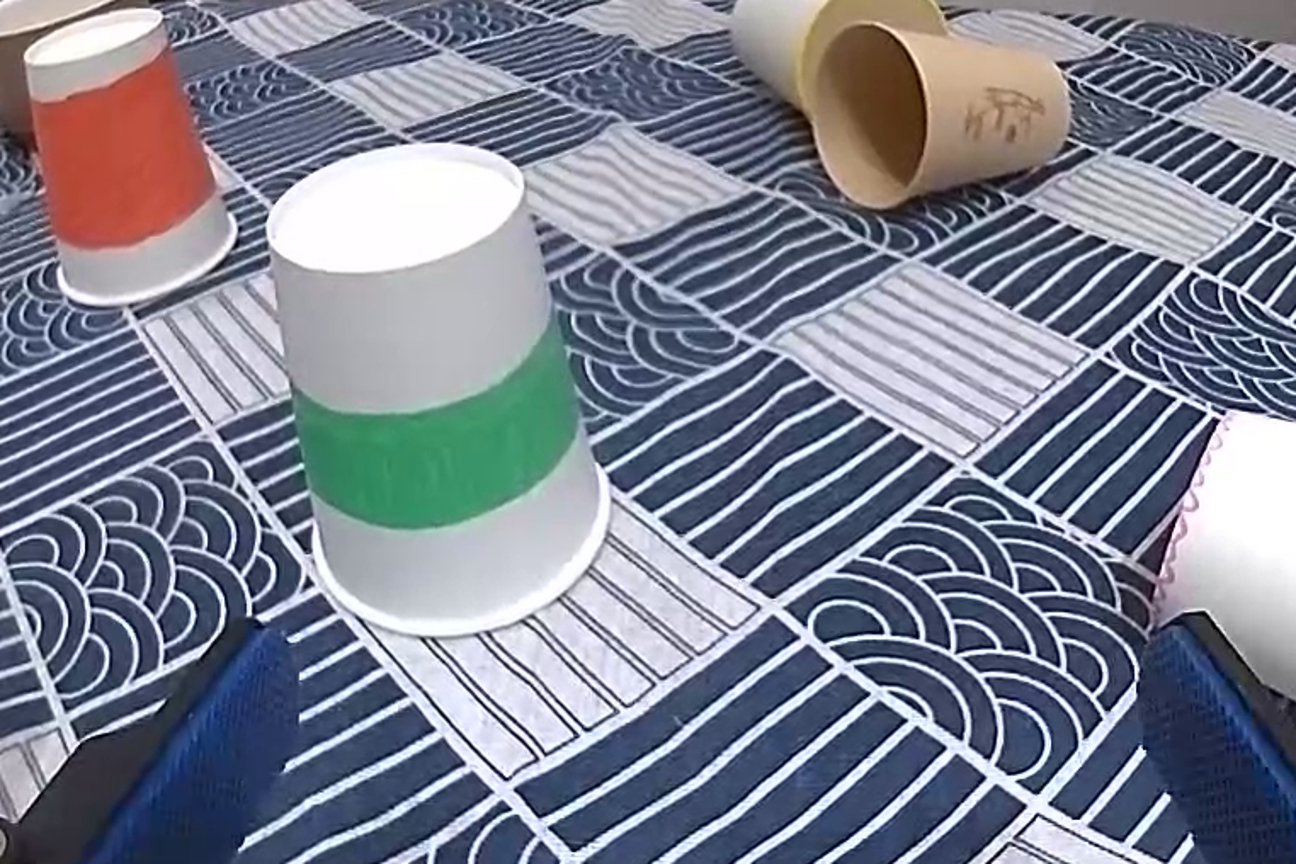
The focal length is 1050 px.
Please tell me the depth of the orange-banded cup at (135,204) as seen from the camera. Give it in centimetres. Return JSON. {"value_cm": 32.3}
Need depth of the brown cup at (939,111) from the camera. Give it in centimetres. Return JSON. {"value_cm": 35.3}
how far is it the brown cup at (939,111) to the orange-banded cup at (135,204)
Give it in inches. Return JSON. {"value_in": 11.1}
